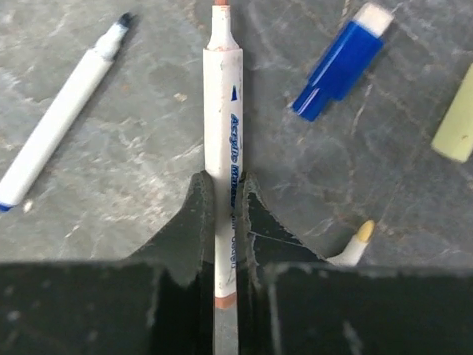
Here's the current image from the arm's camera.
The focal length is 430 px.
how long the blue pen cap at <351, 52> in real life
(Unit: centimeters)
It's about 4.0 centimeters long.

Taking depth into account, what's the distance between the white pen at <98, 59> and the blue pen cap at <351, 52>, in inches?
Roughly 3.2 inches in a straight line.

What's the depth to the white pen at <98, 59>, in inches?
It's roughly 5.6 inches from the lens.

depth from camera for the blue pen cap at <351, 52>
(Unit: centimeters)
13.0 centimeters.

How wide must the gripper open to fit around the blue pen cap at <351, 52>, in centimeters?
My estimate is 1.2 centimeters.

